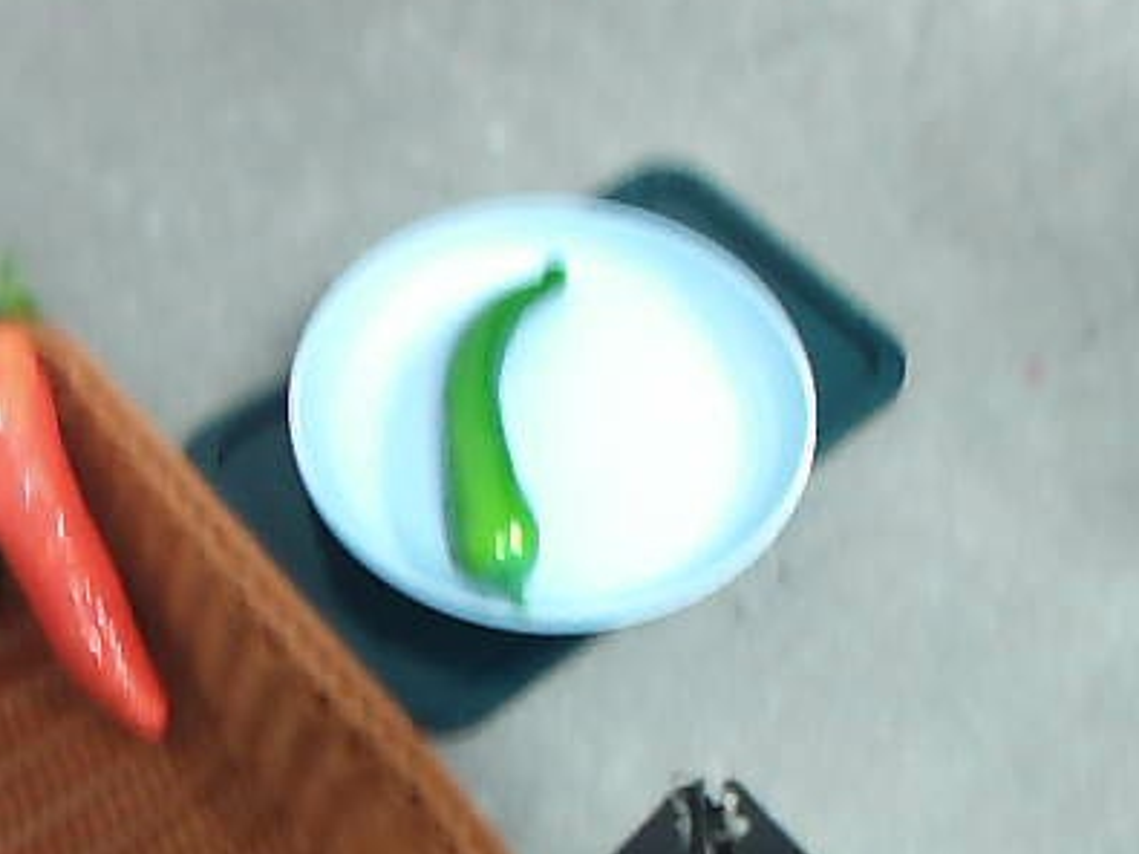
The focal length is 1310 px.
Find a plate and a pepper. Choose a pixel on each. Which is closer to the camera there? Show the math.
Plate: pixel (661, 402), depth: about 53.3 cm
Pepper: pixel (494, 532), depth: about 46.7 cm
Compare the depths: 46.7 < 53.3
Closer to the camera: pepper
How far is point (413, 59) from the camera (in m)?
0.622
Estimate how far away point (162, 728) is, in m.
0.431
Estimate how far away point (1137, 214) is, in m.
0.625
